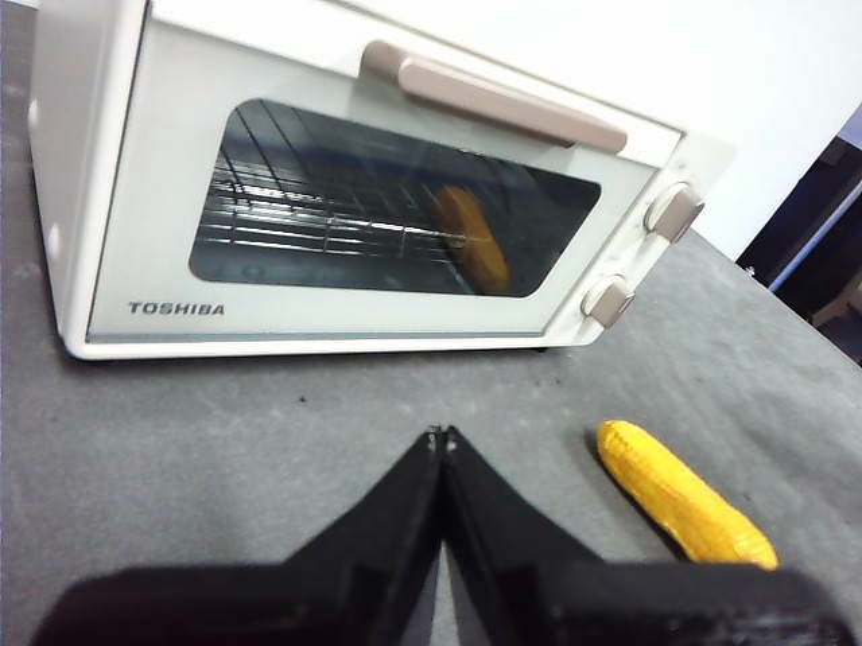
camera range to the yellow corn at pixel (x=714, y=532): 36.4 cm.
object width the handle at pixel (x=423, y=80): 1.5 cm.
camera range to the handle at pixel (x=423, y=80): 22.9 cm.
